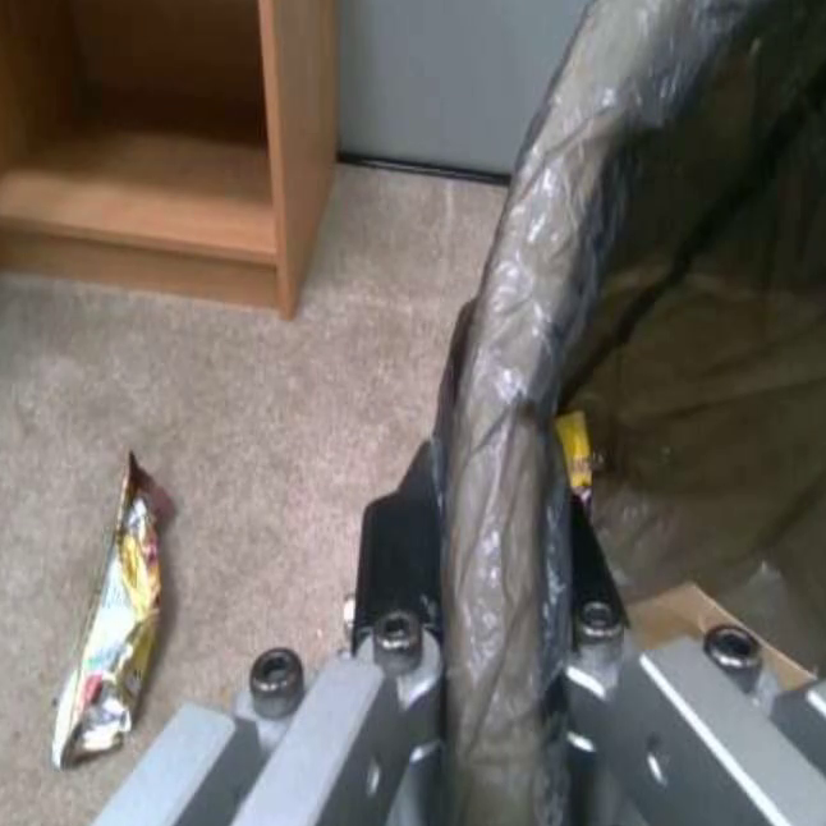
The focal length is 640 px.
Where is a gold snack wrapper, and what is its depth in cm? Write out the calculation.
Position in the image: (115, 607)
Edges: (91, 610), (157, 629)
Span in the image = sqrt((157 - 91)^2 + (629 - 610)^2) = 69 px
Real span: about 6.0 cm
Depth = focal length * real span / span in the image = 640 * 6.0 / 69 = 55.7 cm
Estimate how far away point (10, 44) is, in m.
0.796
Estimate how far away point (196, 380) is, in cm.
73.0
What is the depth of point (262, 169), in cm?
86.5
